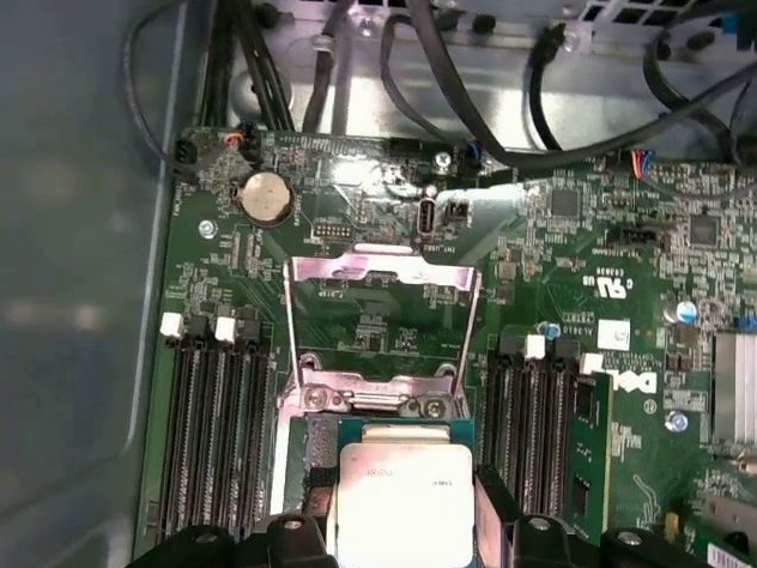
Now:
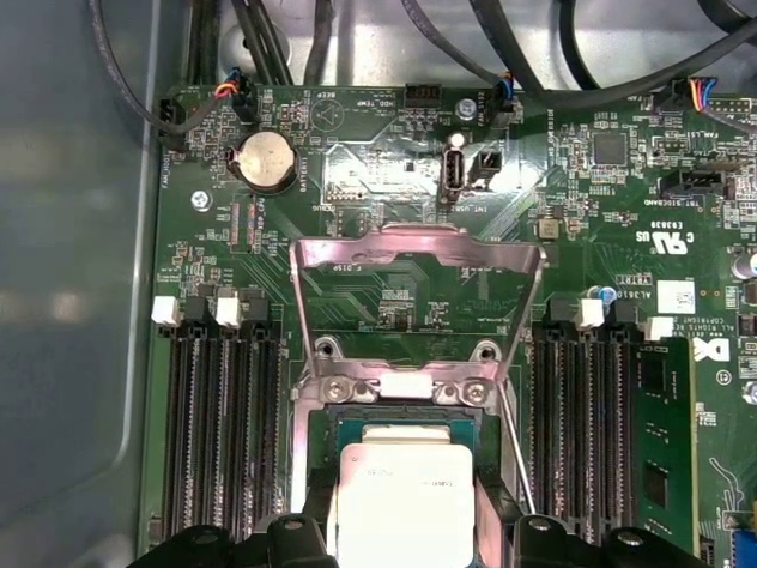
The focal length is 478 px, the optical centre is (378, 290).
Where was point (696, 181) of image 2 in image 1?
[634, 237]
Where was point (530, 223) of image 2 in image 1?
[491, 264]
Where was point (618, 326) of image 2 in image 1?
[558, 359]
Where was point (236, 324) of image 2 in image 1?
[232, 340]
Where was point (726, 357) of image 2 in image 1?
[653, 389]
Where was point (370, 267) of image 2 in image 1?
[350, 294]
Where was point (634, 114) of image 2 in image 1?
[588, 173]
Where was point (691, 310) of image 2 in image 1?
[626, 347]
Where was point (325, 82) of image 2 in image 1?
[321, 127]
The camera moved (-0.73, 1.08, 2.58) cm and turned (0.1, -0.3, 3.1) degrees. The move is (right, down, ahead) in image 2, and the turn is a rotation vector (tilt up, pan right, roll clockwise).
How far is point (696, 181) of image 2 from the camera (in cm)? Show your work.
Match in image 1: (634, 237)
Lens distortion: small
With the camera's turn undone = (634, 237) rotated by (-0.1, 0.3, -3.1) degrees = (634, 224)
Shift in x = 634 − 696 = -62 px
Pixels from centre = 634 − 378 = 256 px
Depth = (focal length × move right − pixels from centre × move ahead) ÷ shift = (478 × (-0.73) − 256 × 2.58) ÷ (-62) = (-348.94 − 660.48) ÷ (-62) = -1009.42 ÷ (-62) = 16.3 cm
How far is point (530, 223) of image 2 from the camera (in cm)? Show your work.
Match in image 1: (491, 264)
Lens distortion: small
With the camera's turn undone = (491, 264) rotated by (-0.1, 0.3, -3.1) degrees = (492, 259)
Shift in x = 492 − 530 = -38 px
Pixels from centre = 492 − 378 = 114 px
Depth = (focal length × move right − pixels from centre × move ahead) ÷ shift = (478 × (-0.73) − 114 × 2.58) ÷ (-38) = (-348.94 − 294.12) ÷ (-38) = -643.06 ÷ (-38) = 16.9 cm
